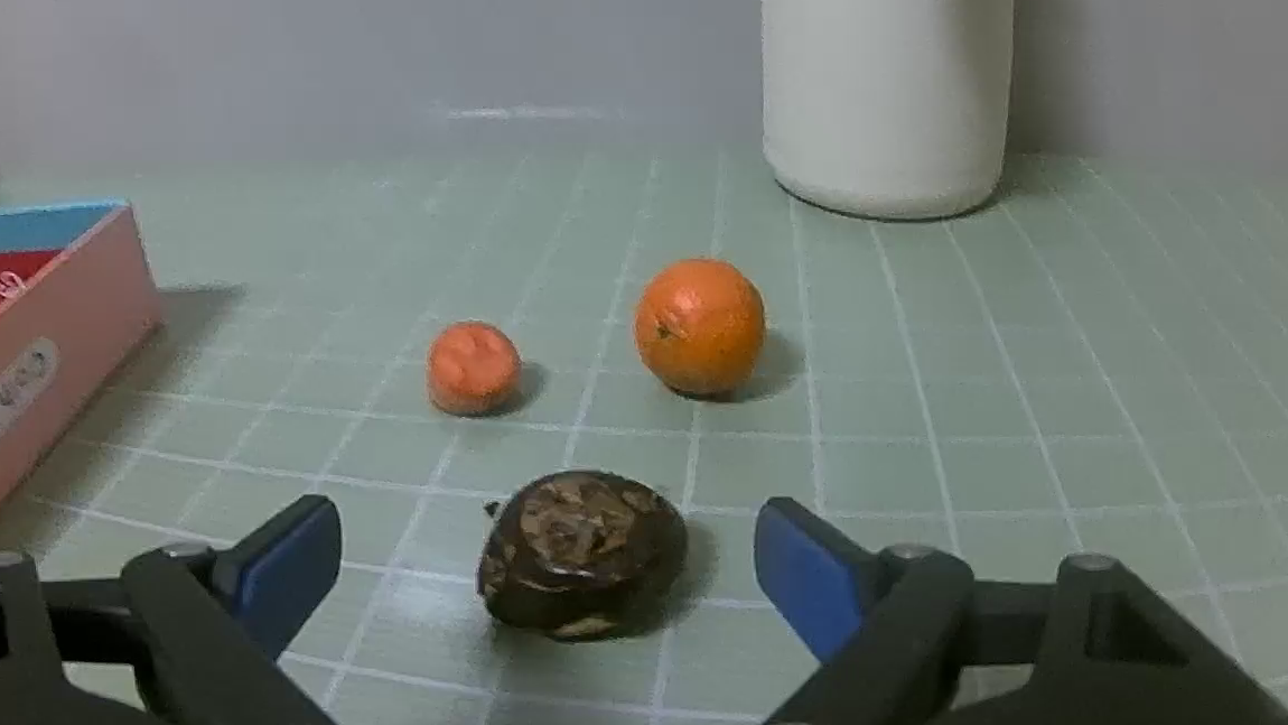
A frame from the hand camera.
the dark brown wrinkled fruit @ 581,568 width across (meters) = 0.043
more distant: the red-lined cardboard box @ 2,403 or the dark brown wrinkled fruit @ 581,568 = red-lined cardboard box
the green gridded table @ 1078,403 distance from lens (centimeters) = 23.9
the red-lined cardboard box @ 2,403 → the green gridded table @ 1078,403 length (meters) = 0.362
